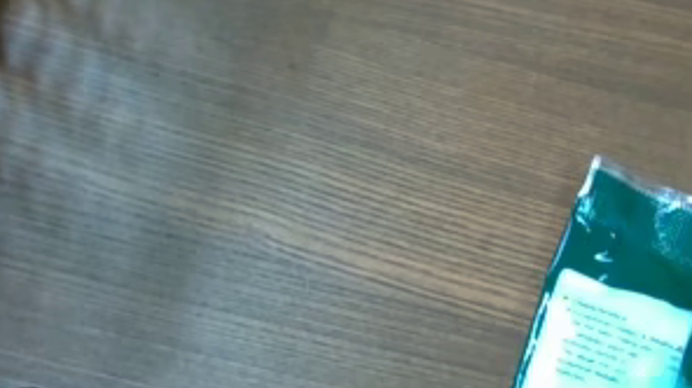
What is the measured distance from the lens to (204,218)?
303 mm

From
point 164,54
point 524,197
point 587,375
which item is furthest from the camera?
point 164,54

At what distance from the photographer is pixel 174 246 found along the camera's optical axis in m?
0.302

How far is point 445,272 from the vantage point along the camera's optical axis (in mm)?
288

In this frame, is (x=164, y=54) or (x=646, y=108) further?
(x=164, y=54)

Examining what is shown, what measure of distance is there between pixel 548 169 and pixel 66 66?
19.7 centimetres

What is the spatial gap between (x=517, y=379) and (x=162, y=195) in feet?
0.498

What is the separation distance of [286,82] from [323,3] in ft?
0.123

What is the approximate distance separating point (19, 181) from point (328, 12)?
136mm

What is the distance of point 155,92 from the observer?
316 millimetres

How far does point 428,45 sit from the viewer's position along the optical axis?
30.8cm

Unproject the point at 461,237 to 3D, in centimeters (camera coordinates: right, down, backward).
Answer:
(4.5, 1.7, -29.0)

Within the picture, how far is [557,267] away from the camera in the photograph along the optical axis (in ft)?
0.906

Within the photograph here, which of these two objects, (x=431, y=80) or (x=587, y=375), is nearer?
(x=587, y=375)

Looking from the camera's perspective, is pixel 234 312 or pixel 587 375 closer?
pixel 587 375

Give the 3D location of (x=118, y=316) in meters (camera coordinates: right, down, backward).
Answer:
(-0.083, 0.045, -0.299)

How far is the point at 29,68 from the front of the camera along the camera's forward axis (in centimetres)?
32.4

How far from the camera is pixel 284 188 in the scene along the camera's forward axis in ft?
0.992

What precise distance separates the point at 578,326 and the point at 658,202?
0.059 meters

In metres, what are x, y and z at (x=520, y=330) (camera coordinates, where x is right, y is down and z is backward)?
(0.066, 0.051, -0.281)

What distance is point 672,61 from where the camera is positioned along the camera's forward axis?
29.5 centimetres

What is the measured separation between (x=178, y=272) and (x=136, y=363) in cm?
3.6

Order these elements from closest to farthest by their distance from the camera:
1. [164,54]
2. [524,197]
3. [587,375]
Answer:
[587,375]
[524,197]
[164,54]
